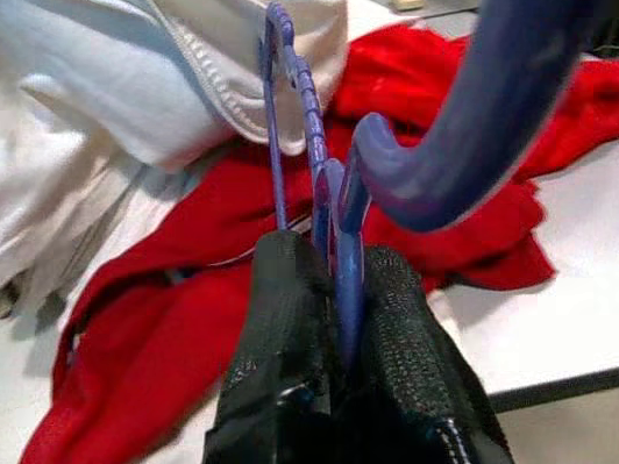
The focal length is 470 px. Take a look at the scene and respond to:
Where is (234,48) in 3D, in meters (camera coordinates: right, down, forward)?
(-0.038, -0.092, 0.231)

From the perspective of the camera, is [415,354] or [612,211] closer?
[415,354]

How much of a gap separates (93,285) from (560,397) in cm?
23.0

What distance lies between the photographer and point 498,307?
254mm

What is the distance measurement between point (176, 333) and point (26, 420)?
89 millimetres

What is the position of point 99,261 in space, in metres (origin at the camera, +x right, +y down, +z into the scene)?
(-0.125, 0.017, 0.275)

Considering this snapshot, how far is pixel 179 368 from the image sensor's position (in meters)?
0.195

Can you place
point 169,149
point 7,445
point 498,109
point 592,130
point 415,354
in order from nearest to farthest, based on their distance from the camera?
point 498,109
point 415,354
point 7,445
point 169,149
point 592,130

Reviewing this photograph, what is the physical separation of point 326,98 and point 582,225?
18.0 cm

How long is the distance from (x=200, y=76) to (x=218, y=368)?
13.9 centimetres

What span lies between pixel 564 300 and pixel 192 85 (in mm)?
226

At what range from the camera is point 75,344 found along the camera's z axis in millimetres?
231

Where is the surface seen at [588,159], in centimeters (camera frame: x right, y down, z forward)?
(21.3, -5.5, 36.5)

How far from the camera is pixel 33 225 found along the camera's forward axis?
245 mm

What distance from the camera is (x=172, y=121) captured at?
0.252 metres

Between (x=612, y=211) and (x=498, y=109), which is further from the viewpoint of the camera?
(x=612, y=211)

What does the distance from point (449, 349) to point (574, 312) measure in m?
0.214

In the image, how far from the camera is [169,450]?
19.4cm

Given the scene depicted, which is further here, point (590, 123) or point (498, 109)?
point (590, 123)

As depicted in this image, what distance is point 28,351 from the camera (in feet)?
0.831

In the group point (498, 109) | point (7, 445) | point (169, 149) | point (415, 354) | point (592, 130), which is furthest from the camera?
point (592, 130)

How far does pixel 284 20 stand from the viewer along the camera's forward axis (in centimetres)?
19.2

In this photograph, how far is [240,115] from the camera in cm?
24.1
